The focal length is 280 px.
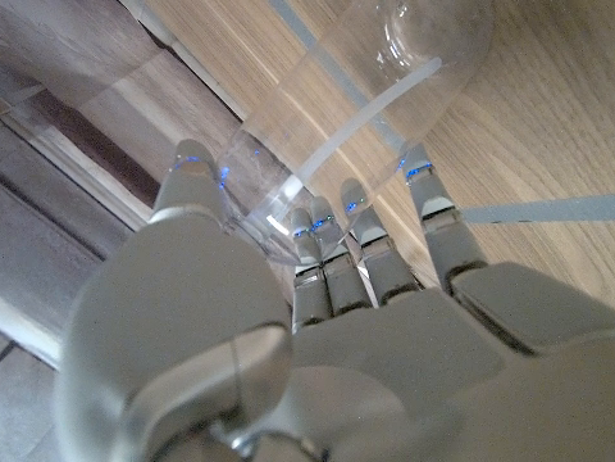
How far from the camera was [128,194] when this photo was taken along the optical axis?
1.247 ft

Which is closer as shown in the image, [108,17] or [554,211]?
[554,211]

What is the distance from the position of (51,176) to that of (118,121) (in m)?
0.106

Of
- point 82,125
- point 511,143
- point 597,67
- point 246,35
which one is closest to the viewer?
point 597,67

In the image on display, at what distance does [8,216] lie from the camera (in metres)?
0.323

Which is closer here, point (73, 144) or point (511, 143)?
point (511, 143)

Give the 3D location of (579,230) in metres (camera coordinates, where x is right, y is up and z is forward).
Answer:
(0.175, 0.000, 0.190)

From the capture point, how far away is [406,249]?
436mm

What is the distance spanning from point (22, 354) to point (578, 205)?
534 mm

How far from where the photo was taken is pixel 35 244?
330 mm

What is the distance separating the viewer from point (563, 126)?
0.151 metres

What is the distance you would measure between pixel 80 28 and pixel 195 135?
0.215 meters

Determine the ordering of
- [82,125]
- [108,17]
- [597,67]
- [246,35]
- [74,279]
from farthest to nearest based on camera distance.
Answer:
[108,17]
[82,125]
[74,279]
[246,35]
[597,67]

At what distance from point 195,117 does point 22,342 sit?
1.136ft

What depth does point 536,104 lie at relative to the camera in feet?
0.500

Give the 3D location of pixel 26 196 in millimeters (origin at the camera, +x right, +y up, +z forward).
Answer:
(-339, 37, 333)

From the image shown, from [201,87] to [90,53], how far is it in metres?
0.158

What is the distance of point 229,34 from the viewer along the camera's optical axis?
0.325 m

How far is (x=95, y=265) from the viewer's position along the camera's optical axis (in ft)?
1.156

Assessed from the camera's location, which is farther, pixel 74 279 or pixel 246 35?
pixel 74 279

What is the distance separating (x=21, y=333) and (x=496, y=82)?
1.624 ft

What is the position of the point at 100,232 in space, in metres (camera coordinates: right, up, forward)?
(-0.268, -0.003, 0.360)

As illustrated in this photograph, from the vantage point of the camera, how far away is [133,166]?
1.280 feet
